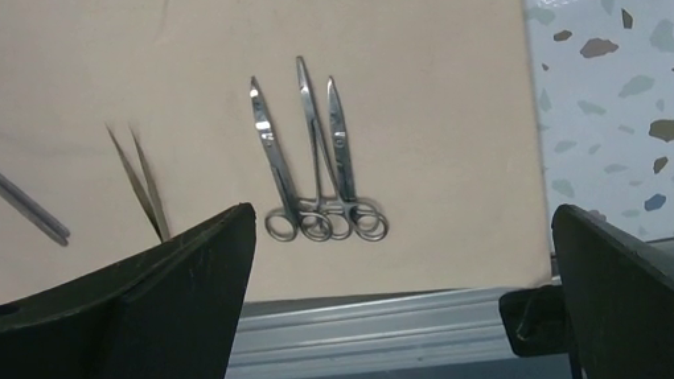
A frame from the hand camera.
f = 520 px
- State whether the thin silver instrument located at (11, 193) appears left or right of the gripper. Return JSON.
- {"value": "left"}
